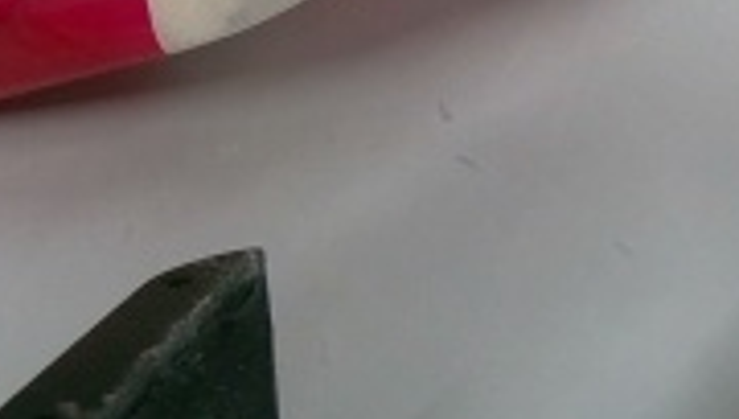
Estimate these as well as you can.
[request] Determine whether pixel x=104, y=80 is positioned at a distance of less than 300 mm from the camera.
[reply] Yes
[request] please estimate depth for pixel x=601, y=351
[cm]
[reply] 13.6
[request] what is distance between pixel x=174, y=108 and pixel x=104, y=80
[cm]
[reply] 1.3
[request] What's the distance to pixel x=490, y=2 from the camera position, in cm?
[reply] 17.5
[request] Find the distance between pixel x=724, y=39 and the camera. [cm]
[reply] 17.0
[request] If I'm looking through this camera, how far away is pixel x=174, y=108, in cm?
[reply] 16.1
